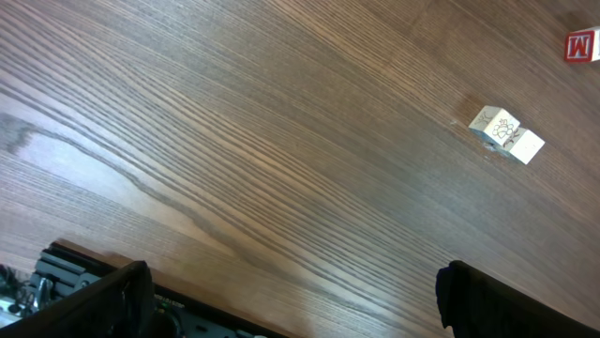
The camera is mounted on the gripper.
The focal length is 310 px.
### Please say whether the cube seen at <494, 125> lies to the right of the robot's hand.
[A] Yes
[B] No
[A] Yes

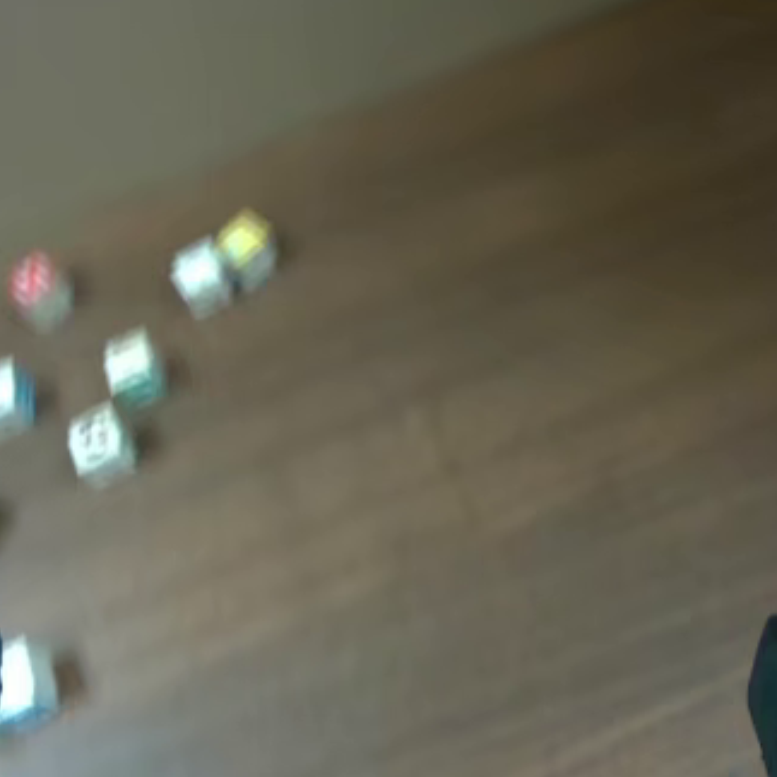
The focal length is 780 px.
### Please say whether the bee cube seen at <102, 448> lies to the right of the robot's hand.
[A] Yes
[B] No
[B] No

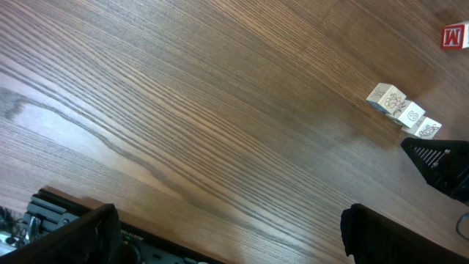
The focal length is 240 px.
### Please say whether the red-rimmed cube lies to the right of the robot's hand.
[A] No
[B] Yes
[B] Yes

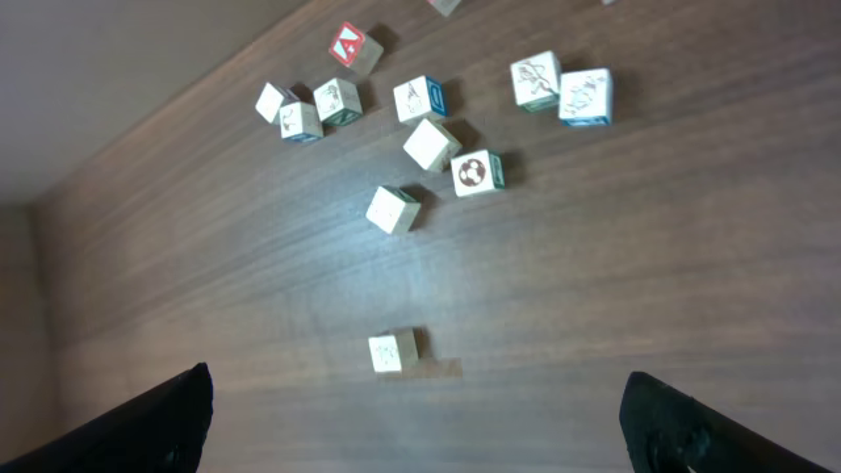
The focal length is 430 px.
### Please say whether the football cube seen at <477, 166> lies to the right of the robot's hand.
[A] Yes
[B] No
[A] Yes

